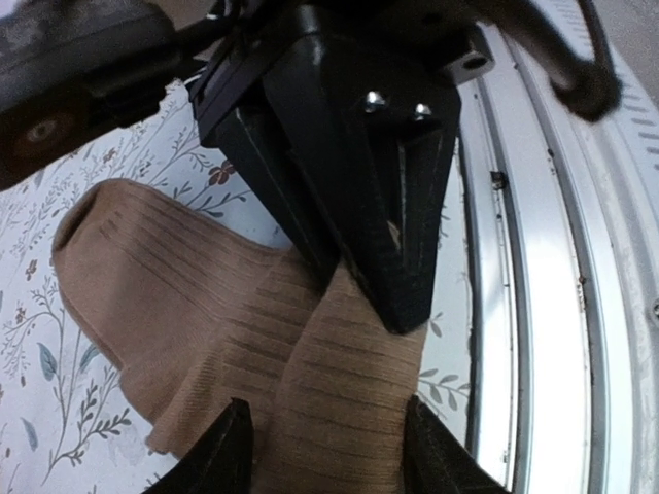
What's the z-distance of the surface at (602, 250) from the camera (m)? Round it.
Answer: 0.11 metres
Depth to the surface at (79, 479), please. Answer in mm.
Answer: 111 millimetres
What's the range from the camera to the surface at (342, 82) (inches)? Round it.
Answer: 3 inches
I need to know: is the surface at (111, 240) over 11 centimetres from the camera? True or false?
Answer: true
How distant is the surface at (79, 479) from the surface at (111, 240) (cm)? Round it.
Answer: 12 centimetres
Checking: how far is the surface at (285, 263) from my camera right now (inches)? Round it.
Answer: 5 inches
